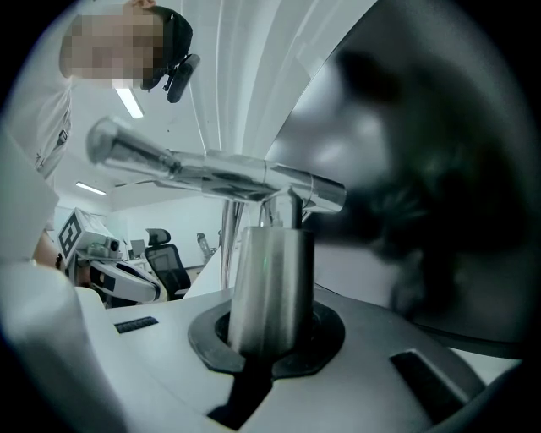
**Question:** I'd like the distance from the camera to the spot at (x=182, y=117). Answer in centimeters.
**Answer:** about 164 cm

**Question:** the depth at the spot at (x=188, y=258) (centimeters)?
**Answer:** about 326 cm

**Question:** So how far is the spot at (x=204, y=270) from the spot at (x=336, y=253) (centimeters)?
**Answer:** about 107 cm

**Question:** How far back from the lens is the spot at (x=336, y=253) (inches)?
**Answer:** about 7 in

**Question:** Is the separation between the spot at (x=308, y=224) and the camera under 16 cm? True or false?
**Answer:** false

